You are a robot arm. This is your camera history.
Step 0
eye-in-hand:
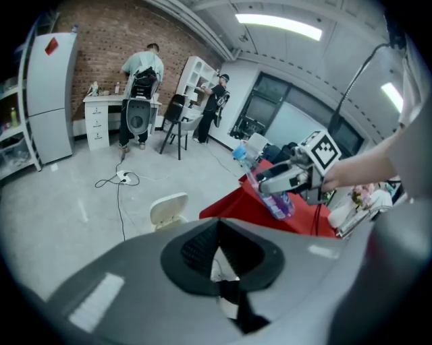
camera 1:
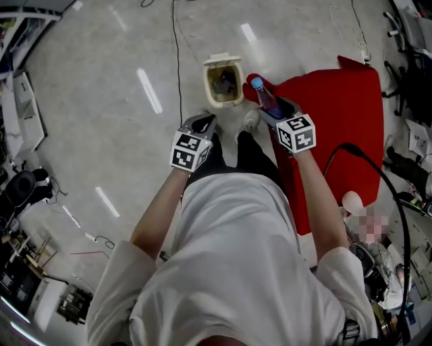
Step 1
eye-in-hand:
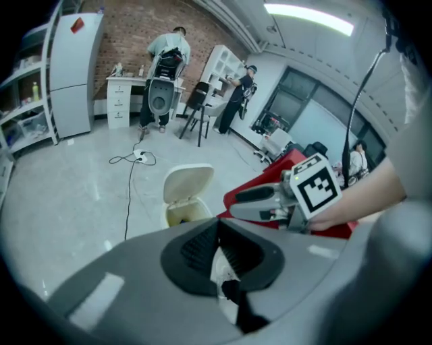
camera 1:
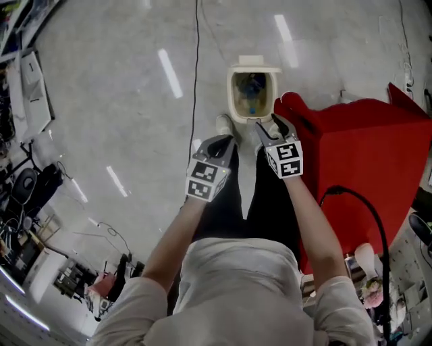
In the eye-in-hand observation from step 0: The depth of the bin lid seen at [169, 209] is 0.43 meters.
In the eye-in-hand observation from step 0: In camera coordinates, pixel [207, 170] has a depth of 1.76 meters.
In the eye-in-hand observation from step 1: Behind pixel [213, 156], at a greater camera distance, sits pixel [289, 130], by 0.81 meters.
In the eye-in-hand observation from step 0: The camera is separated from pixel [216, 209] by 0.41 meters.
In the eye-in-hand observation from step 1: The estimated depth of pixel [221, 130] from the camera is 2.48 meters.
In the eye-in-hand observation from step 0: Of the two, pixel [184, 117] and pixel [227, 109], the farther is pixel [227, 109].
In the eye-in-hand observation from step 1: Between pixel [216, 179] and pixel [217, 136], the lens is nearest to pixel [216, 179].
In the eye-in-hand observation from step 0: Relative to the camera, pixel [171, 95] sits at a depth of 1.97 meters.
